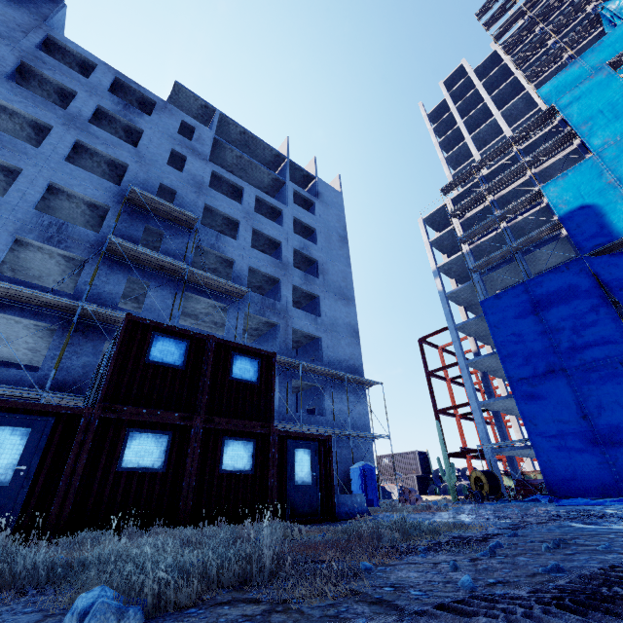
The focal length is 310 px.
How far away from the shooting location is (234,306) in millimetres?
20891

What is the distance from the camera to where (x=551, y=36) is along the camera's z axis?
37750mm

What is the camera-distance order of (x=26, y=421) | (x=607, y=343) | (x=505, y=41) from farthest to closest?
(x=505, y=41) > (x=607, y=343) > (x=26, y=421)

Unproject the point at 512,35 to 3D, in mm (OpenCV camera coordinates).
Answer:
(26317, -36130, 40781)

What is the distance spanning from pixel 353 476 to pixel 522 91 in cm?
5357

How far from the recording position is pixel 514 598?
6.95 ft

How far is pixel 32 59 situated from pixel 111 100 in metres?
4.18

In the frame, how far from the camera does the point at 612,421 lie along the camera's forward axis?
1983 cm

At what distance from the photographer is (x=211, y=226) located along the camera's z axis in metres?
25.8

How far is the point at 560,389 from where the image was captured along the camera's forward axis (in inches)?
883

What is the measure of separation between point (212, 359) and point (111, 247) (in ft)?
36.9

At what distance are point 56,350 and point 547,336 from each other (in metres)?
31.2

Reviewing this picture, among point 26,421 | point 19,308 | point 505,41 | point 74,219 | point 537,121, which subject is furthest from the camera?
point 505,41

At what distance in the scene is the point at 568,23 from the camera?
3662 cm

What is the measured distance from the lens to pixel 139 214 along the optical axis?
19328 millimetres

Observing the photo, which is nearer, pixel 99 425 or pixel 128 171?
pixel 99 425

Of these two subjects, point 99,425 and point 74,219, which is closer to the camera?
point 99,425

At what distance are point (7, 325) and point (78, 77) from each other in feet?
56.8

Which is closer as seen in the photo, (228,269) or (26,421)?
(26,421)

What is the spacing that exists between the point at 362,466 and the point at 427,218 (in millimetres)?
33258

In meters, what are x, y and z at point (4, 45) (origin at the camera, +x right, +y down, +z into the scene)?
(-18.15, -15.73, 18.41)

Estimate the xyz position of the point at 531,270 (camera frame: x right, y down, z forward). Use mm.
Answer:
(21953, -4119, 31016)

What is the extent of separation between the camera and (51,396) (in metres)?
11.7
